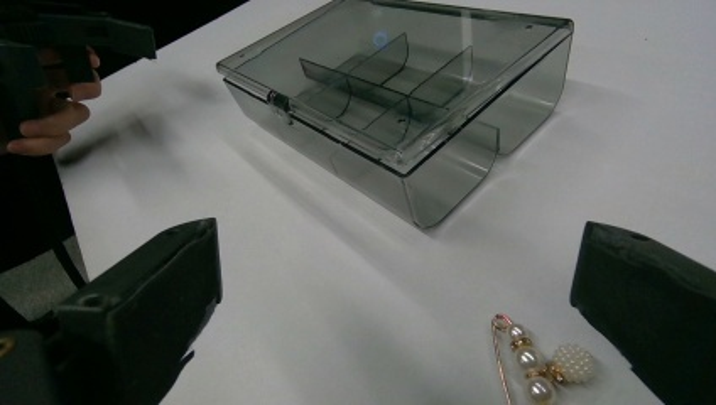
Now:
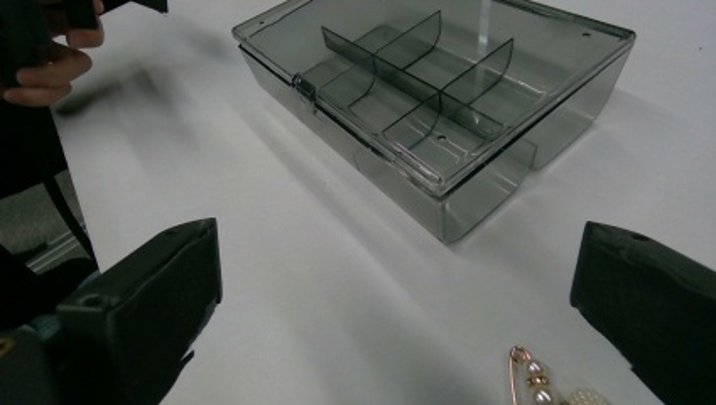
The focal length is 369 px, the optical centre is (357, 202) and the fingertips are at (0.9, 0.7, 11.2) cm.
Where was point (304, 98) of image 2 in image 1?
[280, 110]
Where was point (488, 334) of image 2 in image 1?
[470, 309]
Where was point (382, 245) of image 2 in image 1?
[363, 240]
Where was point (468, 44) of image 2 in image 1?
[435, 60]
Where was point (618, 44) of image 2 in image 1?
[558, 31]
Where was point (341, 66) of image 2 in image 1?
[319, 89]
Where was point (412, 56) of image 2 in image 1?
[385, 75]
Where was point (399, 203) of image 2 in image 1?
[376, 198]
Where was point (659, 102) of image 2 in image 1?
[613, 86]
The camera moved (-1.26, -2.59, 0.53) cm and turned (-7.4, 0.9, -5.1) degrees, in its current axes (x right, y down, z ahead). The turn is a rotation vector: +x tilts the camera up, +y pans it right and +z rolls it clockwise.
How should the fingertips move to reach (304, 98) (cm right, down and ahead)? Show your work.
Match in image 1: (280, 110)
Lens distortion: small
With the camera's turn undone = (280, 110) rotated by (7.4, -0.9, 5.1) degrees = (282, 50)
Shift in y = 50 - 98 = -48 px
Pixels from centre = 50 - 202 = -152 px
Depth = (focal length * move down - pixels from centre * move ahead) / shift = (369 * (-2.59) - (-152) * 0.53) / (-48) = (-955.71 - (-80.56)) / (-48) = -875.15 / (-48) = 18.2 cm
Right of the camera = (x - centre x) * depth / focal length = (304 - 357) * 18.2 / 369 = -2.6 cm
Down from the camera = (y - centre y) * depth / focal length = (98 - 202) * 18.2 / 369 = -5.1 cm
From the fingertips = (right, down, depth) - fingertips = (-2.6, -5.1, 18.2) - (0.9, 0.7, 11.2) = (-3.5, -5.8, 7.0) cm
Would the fingertips close on that exact spot? no
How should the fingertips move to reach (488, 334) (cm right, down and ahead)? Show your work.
Match in image 1: (470, 309)
Lens distortion: small
With the camera's turn undone = (470, 309) rotated by (7.4, -0.9, 5.1) degrees = (453, 268)
Shift in y = 268 - 334 = -66 px
Pixels from centre = 268 - 202 = 66 px
Depth = (focal length * move down - pixels from centre * move ahead) / shift = (369 * (-2.59) - 66 * 0.53) / (-66) = (-955.71 - 34.98) / (-66) = -990.69 / (-66) = 15.0 cm
Right of the camera = (x - centre x) * depth / focal length = (488 - 357) * 15.0 / 369 = 5.3 cm
Down from the camera = (y - centre y) * depth / focal length = (334 - 202) * 15.0 / 369 = 5.4 cm
From the fingertips = (right, down, depth) - fingertips = (5.3, 5.4, 15.0) - (0.9, 0.7, 11.2) = (4.4, 4.7, 3.8) cm
Would the fingertips close on that exact spot? no
